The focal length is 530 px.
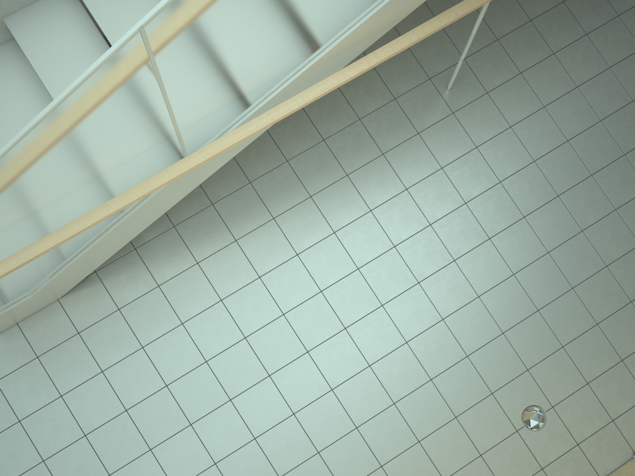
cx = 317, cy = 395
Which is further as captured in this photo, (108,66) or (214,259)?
(214,259)

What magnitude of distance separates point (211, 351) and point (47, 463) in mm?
1349

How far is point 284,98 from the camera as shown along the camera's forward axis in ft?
10.3

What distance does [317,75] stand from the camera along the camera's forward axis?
3118 millimetres

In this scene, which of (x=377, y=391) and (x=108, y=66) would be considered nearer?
(x=108, y=66)

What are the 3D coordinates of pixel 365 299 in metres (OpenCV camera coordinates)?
(0.35, -0.70, 3.84)

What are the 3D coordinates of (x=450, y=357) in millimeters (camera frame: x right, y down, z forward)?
(967, -279, 3829)

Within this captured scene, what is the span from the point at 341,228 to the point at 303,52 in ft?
3.99

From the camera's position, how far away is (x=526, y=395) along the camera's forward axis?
3.83 m

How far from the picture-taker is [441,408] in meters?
3.79

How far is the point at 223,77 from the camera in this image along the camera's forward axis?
2.70 metres

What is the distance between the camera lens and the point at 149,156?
9.60ft

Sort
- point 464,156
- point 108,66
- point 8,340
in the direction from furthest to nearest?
point 464,156 → point 8,340 → point 108,66

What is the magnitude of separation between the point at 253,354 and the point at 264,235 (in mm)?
888

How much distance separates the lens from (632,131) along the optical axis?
4.09 metres

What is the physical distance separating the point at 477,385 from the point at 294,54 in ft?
7.87

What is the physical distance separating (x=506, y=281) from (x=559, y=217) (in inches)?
26.0

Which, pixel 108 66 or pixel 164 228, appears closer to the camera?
pixel 108 66

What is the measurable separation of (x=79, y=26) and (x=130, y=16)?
16.0 inches

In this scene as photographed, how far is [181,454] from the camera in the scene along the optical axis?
12.0 feet

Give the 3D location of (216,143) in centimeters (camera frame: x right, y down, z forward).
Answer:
(-57, -144, 300)

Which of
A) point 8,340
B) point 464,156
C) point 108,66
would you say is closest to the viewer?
point 108,66

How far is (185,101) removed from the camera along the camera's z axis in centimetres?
270
